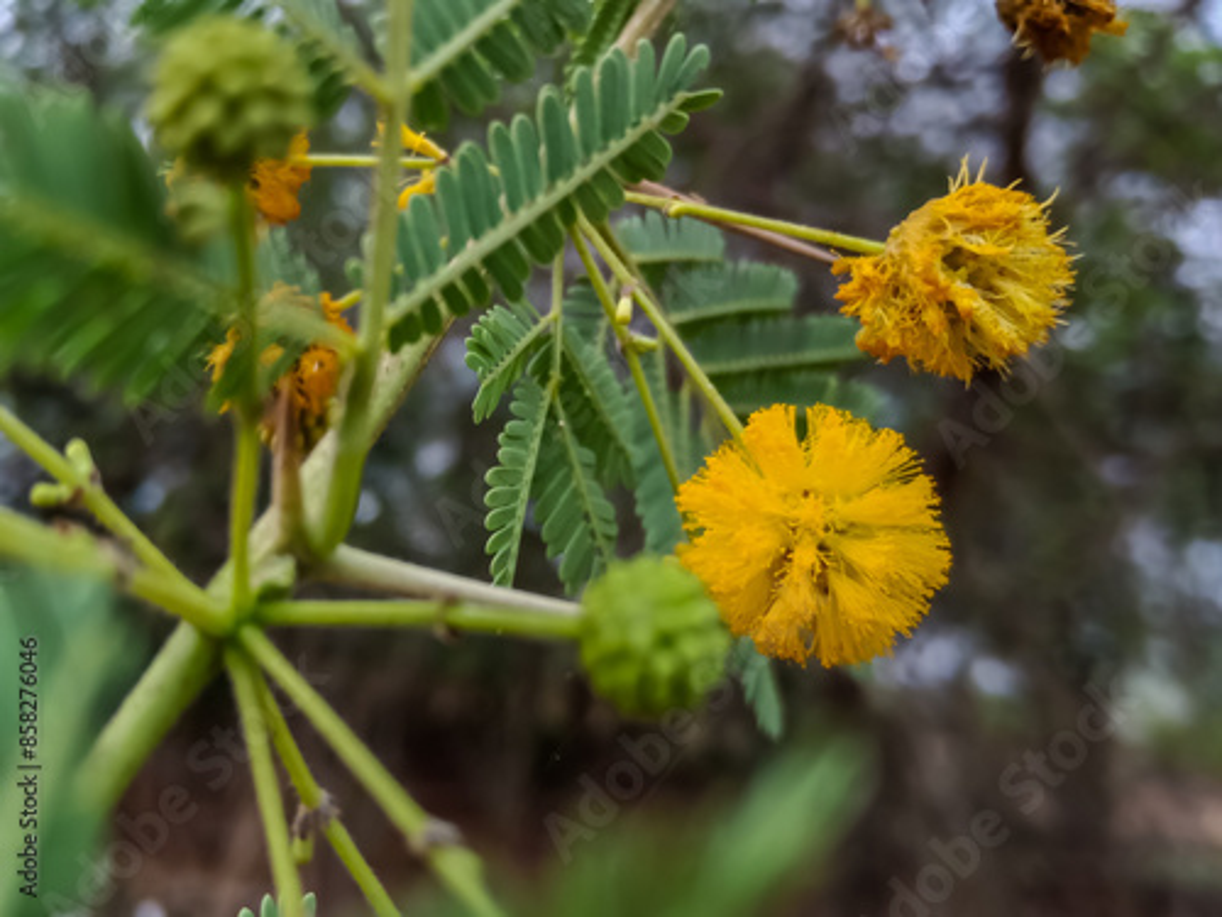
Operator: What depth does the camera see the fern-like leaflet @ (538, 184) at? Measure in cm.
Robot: roughly 8 cm
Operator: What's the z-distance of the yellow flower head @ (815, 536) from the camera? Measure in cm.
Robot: roughly 9 cm
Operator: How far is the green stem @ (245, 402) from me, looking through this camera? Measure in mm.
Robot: roughly 60 mm
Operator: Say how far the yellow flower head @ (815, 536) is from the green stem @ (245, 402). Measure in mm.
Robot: roughly 36 mm
